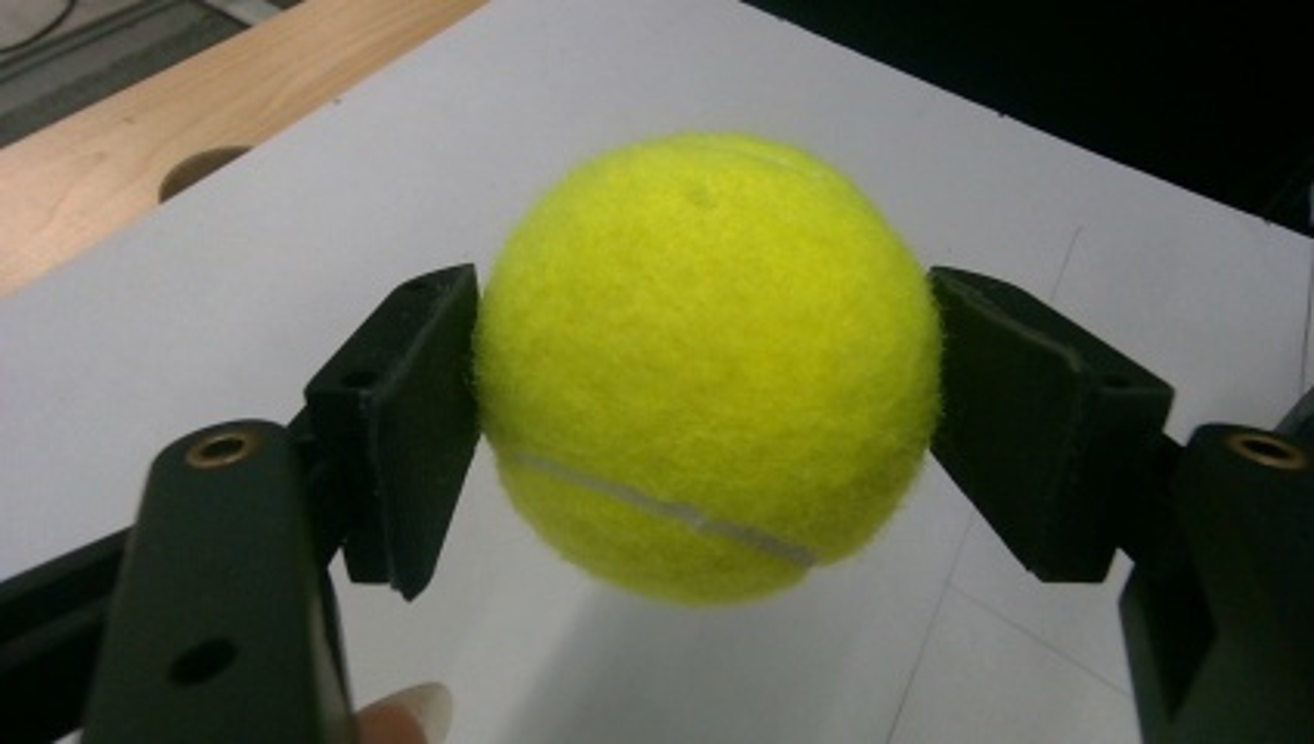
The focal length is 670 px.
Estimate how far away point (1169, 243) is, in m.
0.297
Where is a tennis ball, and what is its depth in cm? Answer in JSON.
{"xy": [705, 364], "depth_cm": 8.5}
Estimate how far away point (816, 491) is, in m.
0.089
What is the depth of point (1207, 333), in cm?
26.8
